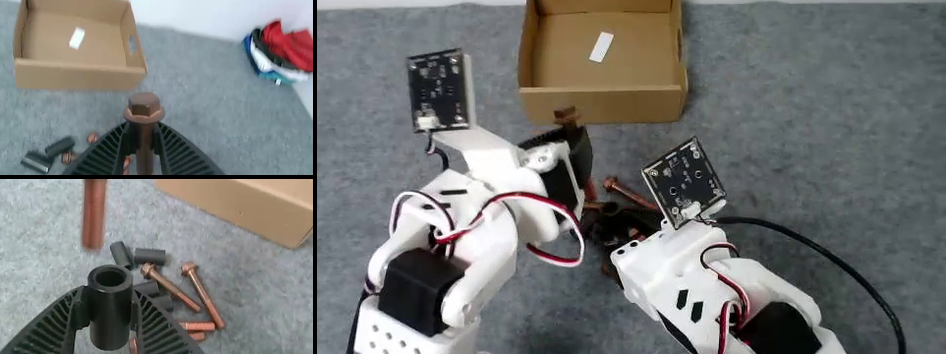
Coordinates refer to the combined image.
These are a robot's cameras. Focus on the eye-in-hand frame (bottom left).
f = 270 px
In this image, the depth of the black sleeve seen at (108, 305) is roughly 0.119 m.
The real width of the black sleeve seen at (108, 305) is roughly 0.019 m.
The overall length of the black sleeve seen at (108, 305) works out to 0.043 m.
